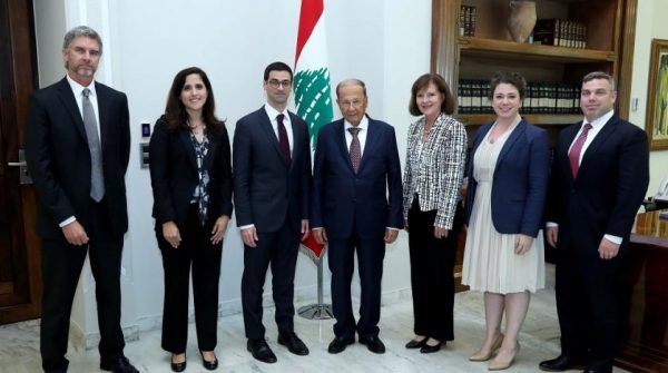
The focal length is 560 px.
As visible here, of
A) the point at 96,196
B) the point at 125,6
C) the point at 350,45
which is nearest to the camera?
the point at 96,196

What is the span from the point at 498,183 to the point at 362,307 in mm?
984

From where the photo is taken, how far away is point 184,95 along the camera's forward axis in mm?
2564

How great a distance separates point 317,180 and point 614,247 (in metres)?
1.40

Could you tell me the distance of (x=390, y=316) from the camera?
11.9 ft

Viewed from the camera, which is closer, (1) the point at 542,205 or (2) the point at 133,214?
(1) the point at 542,205

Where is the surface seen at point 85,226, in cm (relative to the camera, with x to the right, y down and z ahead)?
(-110, 18, 245)

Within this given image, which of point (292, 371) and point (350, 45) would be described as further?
point (350, 45)

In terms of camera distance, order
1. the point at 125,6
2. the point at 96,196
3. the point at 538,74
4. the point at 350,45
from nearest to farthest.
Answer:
the point at 96,196 < the point at 125,6 < the point at 350,45 < the point at 538,74

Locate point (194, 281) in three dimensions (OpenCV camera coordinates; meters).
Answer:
(-0.69, 0.46, 2.73)

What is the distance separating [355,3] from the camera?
377cm

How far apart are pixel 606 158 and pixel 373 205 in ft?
3.54

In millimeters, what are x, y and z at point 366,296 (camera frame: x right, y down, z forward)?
(173, 581, 2936)

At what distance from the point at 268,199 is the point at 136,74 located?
3.69 feet

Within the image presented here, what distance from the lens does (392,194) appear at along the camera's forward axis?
2.85m

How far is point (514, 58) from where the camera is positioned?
465 centimetres

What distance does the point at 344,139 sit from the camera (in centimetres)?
282

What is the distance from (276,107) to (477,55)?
2.25m

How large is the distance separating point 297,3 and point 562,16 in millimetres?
2787

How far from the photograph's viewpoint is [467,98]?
411cm

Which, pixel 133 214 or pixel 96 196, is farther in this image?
pixel 133 214

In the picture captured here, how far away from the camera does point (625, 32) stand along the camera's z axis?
484 cm

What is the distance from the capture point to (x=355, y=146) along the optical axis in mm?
2824
